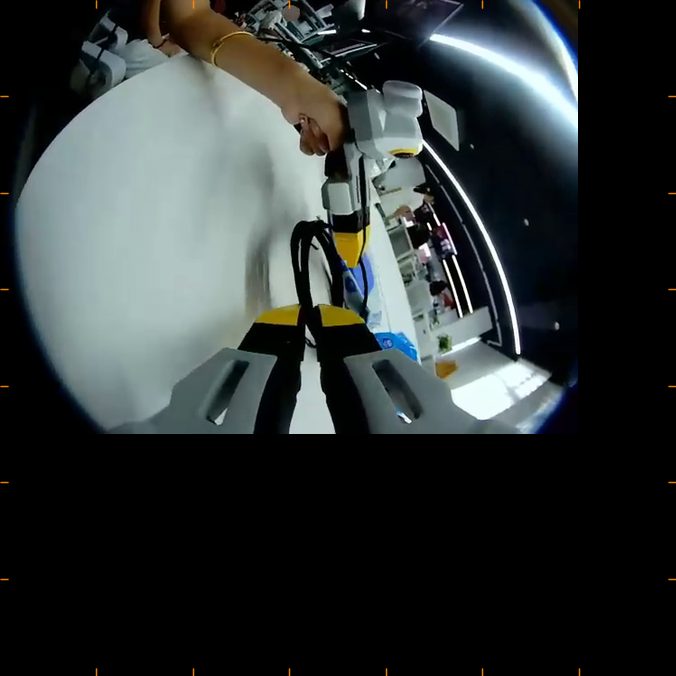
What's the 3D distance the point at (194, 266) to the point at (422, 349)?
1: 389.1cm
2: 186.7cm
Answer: 1
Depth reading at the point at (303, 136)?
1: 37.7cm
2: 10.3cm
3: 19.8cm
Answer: 3
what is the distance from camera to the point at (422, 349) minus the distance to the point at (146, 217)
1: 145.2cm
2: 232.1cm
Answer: 2
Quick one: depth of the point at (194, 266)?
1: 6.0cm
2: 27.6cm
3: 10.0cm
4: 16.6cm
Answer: 3
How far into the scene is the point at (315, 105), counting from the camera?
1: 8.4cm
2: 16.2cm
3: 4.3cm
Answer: 2
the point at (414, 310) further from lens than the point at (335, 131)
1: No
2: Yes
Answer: 2
